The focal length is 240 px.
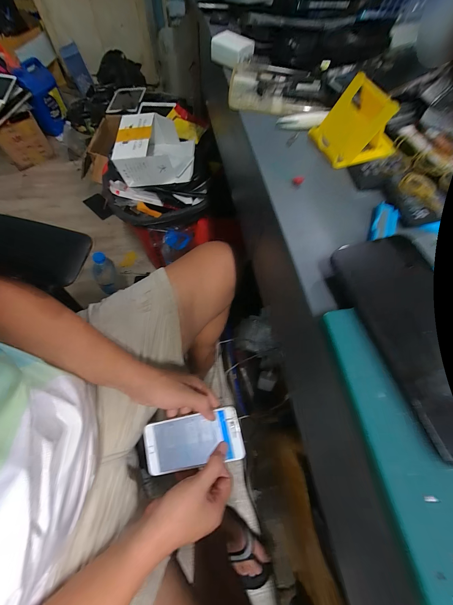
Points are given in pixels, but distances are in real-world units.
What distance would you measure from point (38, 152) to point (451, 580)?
1.742 metres

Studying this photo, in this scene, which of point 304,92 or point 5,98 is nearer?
point 304,92

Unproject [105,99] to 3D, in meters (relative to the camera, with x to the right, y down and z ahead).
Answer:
(-0.652, -1.096, 1.310)

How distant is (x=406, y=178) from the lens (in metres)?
0.255

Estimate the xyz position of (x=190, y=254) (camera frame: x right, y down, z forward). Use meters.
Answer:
(-0.070, -0.094, 0.478)

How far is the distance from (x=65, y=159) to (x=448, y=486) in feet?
5.772

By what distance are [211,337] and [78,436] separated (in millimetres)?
385

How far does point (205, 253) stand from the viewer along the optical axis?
46.1cm

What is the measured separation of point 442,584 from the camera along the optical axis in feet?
0.402

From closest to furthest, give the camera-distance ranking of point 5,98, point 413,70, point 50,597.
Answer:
point 50,597
point 413,70
point 5,98

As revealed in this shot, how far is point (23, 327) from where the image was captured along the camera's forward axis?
32.8cm

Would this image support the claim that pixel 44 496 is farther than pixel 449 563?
Yes

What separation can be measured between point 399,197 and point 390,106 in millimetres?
86

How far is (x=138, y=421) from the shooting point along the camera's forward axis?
1.329 ft

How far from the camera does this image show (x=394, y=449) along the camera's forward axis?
14.7cm

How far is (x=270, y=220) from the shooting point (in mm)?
691

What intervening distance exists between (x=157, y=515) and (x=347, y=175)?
1.511 feet

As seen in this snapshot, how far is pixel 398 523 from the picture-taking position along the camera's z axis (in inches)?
5.33

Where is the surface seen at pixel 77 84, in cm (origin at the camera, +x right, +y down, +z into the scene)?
(-92.4, -134.6, 150.2)

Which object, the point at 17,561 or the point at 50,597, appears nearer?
the point at 17,561

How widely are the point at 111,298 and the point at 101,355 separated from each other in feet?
0.421

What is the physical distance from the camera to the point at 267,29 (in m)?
0.347

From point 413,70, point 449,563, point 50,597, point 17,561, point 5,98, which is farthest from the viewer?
point 5,98
